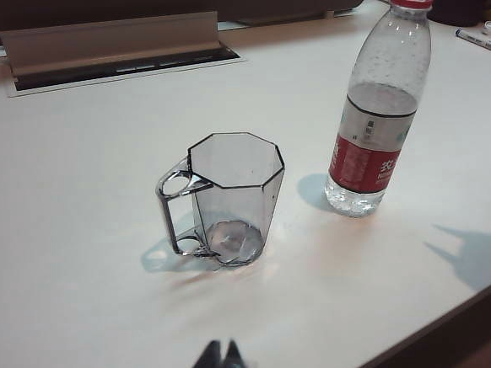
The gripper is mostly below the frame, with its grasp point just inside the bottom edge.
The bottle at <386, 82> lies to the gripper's right.
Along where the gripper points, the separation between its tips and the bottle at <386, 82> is 26.3 centimeters.
